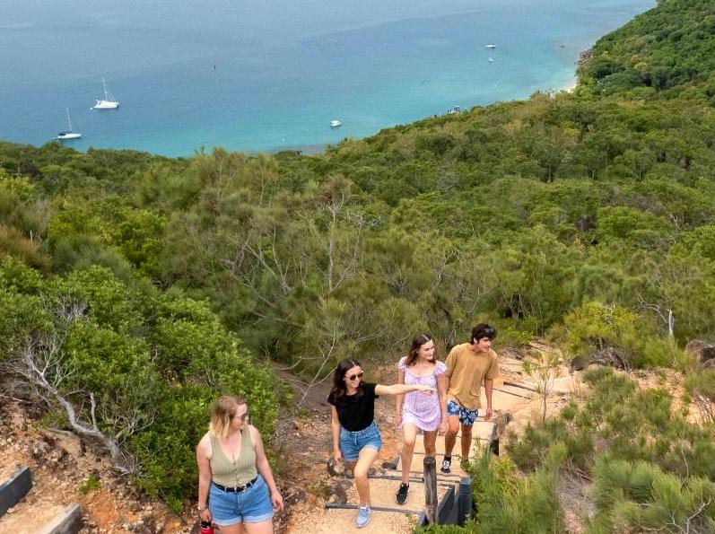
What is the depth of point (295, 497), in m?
5.625
